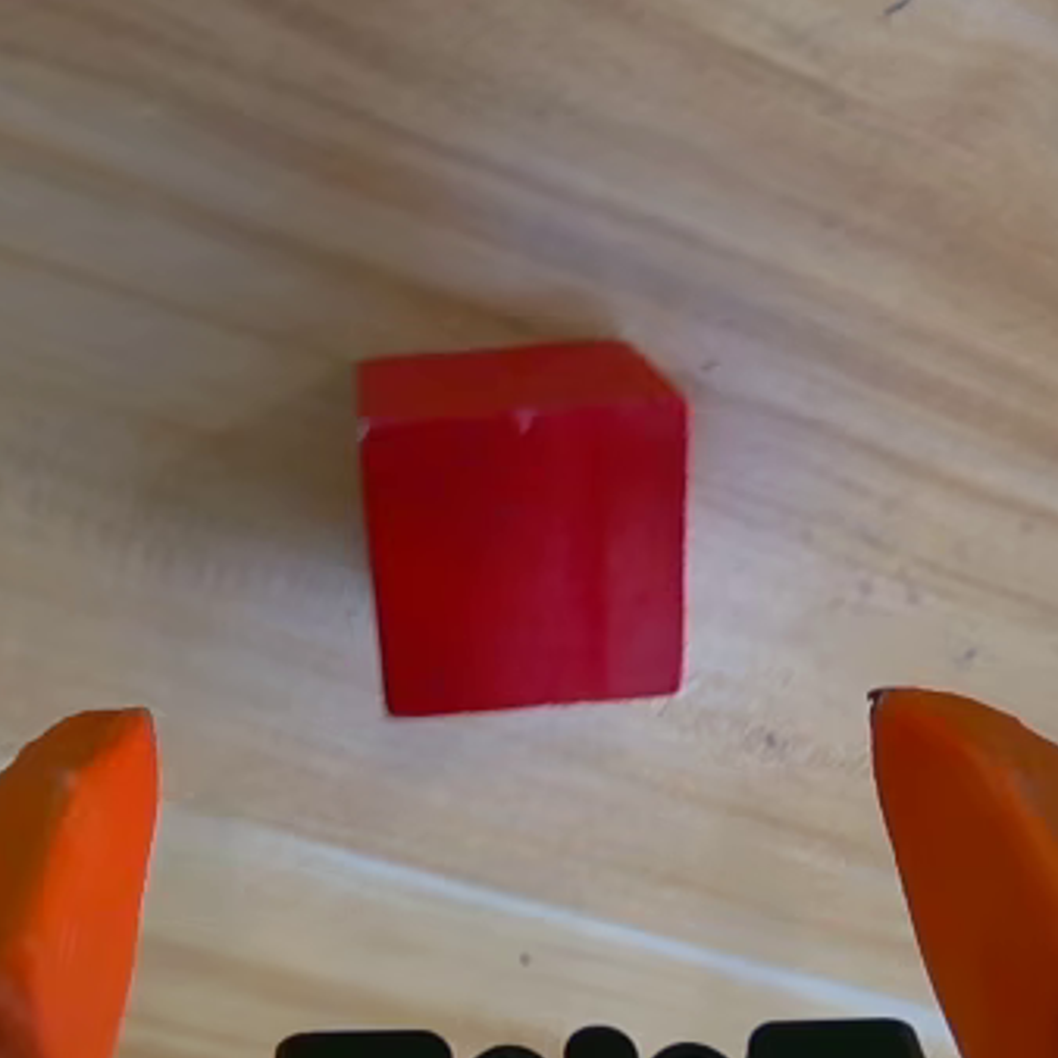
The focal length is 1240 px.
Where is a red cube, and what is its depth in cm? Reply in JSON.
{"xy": [524, 471], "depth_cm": 14.8}
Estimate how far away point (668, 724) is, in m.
0.211
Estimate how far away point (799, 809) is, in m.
0.220
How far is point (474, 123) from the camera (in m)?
0.169
